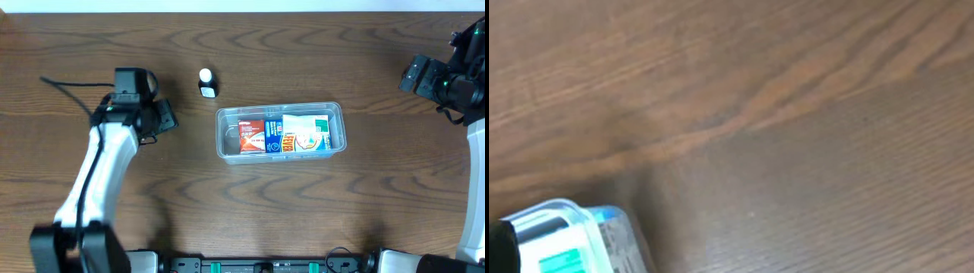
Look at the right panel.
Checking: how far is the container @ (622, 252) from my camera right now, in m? 0.342 m
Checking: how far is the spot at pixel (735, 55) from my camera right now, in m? 0.378 m
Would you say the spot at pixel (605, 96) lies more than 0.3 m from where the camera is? yes
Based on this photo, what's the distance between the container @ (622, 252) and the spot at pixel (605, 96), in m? 0.131 m
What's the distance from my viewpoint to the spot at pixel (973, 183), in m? 0.342 m
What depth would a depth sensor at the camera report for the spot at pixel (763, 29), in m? 0.375 m
